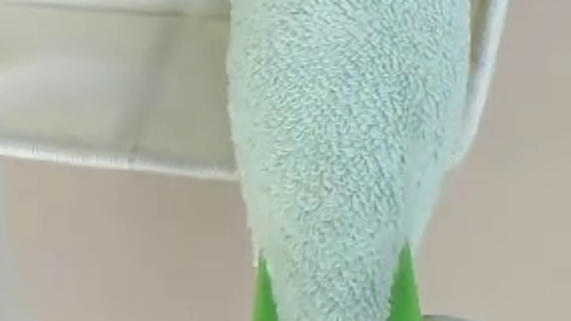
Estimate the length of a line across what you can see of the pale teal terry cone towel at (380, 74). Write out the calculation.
Physical size ~ 5.0 cm
Edges: (230, 67), (466, 79)
Apparent size = sqrt((466 - 230)**2 + (79 - 67)**2) = 236 px
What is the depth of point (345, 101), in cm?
13.3
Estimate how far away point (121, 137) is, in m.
0.30
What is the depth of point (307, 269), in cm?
12.2
